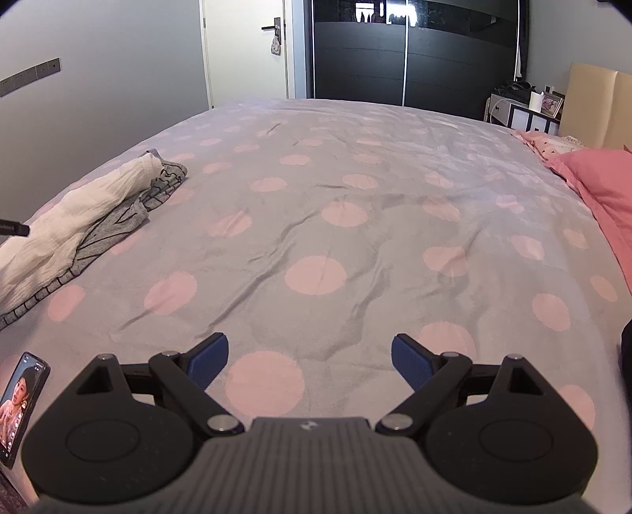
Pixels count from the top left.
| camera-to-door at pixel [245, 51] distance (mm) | 1963 |
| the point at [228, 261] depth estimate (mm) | 375 |
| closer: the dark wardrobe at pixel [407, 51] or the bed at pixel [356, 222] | bed |
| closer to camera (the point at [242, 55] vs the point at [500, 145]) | point at [500, 145] |
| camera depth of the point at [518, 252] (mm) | 391 |
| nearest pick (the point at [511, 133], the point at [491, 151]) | point at [491, 151] |
